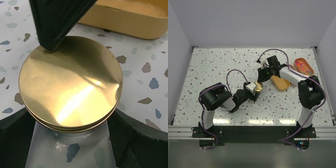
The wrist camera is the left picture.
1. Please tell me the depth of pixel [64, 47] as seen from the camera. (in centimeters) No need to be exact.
Approx. 12 cm.
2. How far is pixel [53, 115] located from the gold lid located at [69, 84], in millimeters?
Approx. 26 mm.
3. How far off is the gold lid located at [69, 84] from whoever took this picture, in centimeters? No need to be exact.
Approx. 10 cm.
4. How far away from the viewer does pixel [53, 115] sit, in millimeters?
Approx. 92 mm.
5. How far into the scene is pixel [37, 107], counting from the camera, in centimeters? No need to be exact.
Approx. 9 cm.
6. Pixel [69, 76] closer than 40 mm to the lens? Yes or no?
No.
